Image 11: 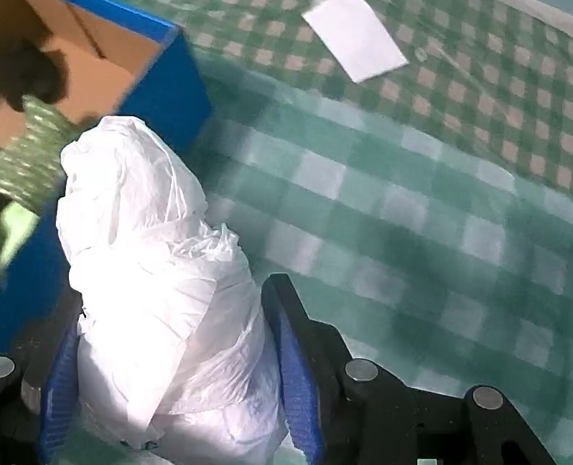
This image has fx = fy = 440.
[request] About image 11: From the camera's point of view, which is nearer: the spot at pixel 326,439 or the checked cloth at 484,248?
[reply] spot at pixel 326,439
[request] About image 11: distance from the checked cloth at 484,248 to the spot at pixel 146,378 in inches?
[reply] 11.7
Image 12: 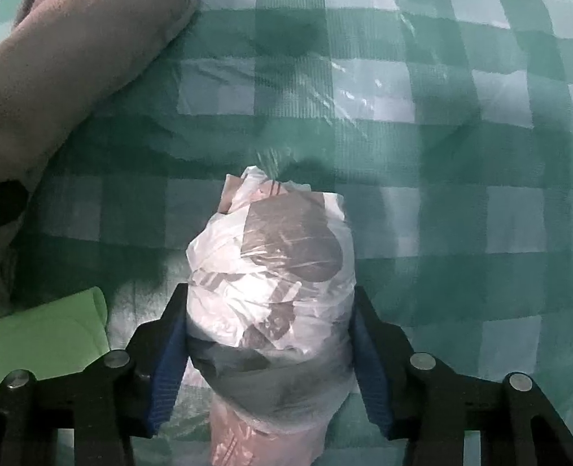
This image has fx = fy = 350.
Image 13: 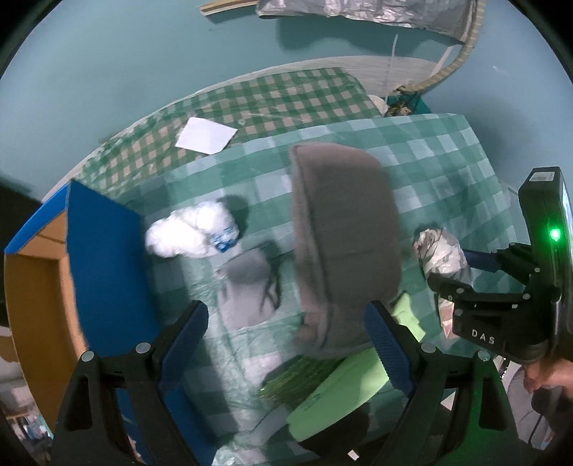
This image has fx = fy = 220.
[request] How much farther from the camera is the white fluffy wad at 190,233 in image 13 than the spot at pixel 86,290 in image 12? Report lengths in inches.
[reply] 1.1
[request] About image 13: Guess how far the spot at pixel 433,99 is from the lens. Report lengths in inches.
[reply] 33.8
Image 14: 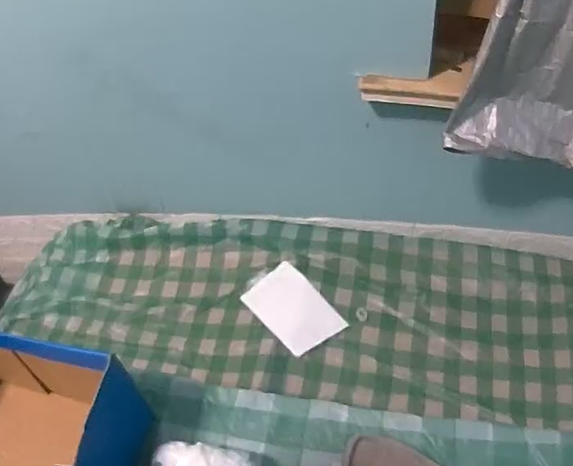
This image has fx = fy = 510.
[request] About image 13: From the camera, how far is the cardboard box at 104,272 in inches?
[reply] 5.4
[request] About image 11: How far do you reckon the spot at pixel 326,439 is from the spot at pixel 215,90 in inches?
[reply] 12.7
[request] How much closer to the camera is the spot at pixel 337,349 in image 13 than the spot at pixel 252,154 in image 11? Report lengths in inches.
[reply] 8.2
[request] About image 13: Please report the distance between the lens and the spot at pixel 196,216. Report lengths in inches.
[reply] 6.9
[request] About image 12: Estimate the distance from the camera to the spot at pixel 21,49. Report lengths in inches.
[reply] 3.9
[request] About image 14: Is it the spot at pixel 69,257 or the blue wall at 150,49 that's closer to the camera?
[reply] blue wall at 150,49
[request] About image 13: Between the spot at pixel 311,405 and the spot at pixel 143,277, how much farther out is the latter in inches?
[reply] 1.5
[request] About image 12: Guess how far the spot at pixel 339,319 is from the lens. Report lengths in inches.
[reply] 3.9
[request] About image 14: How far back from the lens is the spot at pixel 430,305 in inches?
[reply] 36.0
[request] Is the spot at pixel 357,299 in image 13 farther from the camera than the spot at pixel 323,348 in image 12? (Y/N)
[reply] Y
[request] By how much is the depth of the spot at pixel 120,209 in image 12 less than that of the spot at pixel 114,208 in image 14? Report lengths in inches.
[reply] 36.6
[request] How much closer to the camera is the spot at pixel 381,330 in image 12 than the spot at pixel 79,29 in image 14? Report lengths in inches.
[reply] 26.0
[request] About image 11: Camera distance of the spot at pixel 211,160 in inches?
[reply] 13.2
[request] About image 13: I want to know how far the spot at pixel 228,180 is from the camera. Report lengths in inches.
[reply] 8.9
